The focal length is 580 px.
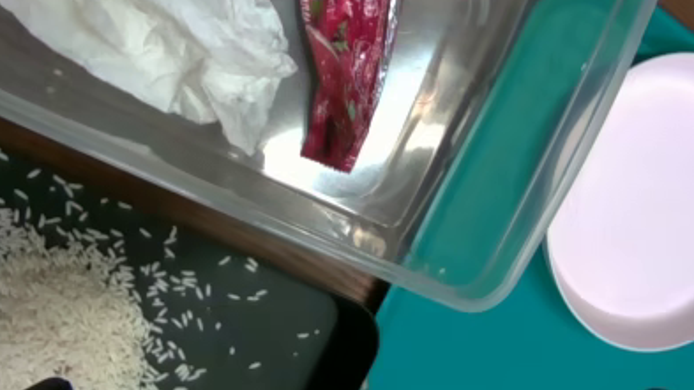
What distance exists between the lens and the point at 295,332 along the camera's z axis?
0.316m

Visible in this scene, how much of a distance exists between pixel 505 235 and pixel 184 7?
16.6 cm

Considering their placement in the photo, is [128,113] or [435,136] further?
[435,136]

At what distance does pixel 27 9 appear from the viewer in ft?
0.739

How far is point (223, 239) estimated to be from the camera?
0.300 m

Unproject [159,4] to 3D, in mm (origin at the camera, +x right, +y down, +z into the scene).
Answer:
(-78, -79, 242)

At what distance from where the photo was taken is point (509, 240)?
0.768 ft

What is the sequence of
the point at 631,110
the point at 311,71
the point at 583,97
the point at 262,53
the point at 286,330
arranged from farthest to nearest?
1. the point at 631,110
2. the point at 286,330
3. the point at 311,71
4. the point at 262,53
5. the point at 583,97

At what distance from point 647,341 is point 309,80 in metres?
0.279

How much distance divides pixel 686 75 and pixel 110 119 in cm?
33.5

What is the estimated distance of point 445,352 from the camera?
0.345 meters

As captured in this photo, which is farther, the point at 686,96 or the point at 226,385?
the point at 686,96

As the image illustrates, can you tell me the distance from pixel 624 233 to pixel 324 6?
243 millimetres

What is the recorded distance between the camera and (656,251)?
376 mm

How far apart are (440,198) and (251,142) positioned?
0.114m

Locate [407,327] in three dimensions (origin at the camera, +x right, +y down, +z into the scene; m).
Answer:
(0.035, 0.078, 0.335)

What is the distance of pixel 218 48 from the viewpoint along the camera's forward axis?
253 millimetres

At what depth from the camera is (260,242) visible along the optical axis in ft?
1.002

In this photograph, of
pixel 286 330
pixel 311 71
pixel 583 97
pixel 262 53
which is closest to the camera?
pixel 583 97

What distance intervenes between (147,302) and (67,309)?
37 mm

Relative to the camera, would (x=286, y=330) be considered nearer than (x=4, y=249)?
No

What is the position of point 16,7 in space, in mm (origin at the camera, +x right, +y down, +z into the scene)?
(-127, -72, 223)

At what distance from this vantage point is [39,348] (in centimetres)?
28.0
